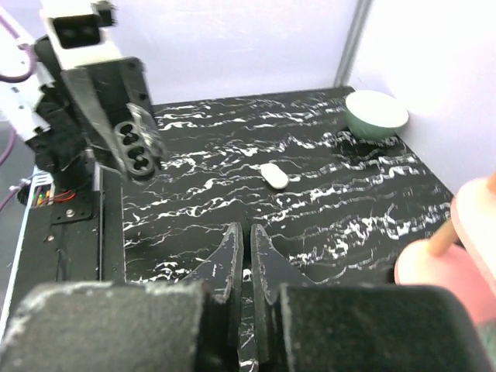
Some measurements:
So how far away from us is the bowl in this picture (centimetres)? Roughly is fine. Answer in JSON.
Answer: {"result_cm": 80}
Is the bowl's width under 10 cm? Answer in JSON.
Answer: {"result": false}
